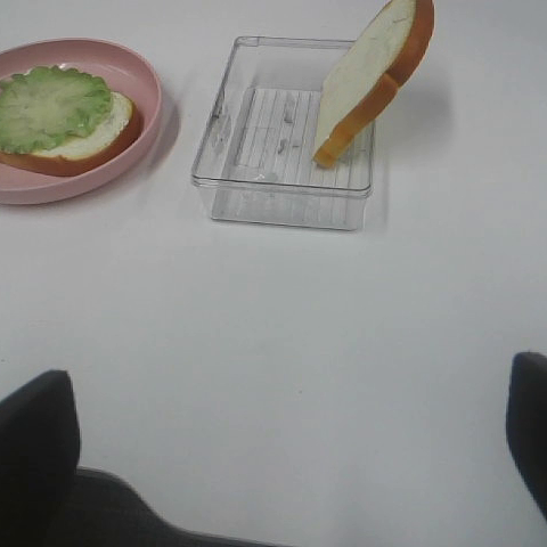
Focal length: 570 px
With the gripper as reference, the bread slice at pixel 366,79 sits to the right.
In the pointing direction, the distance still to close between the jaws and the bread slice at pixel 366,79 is 34.8 centimetres.
